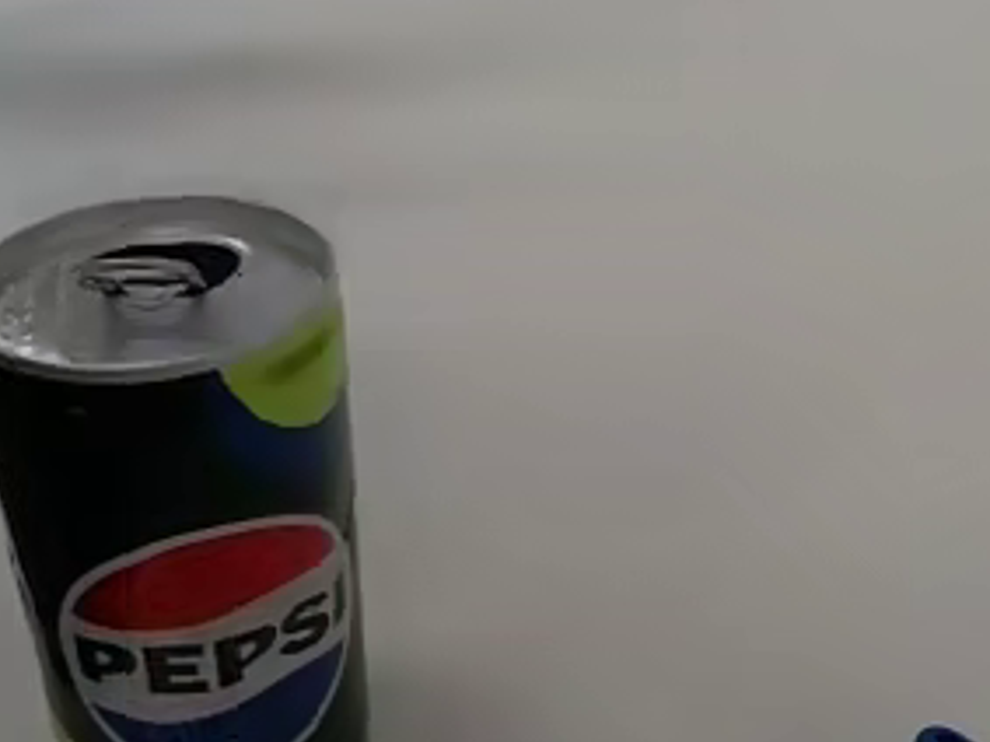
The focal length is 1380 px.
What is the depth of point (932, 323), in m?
0.38
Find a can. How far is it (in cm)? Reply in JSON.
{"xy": [169, 449], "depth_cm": 17.2}
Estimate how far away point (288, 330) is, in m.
0.17
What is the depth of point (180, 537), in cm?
17.8
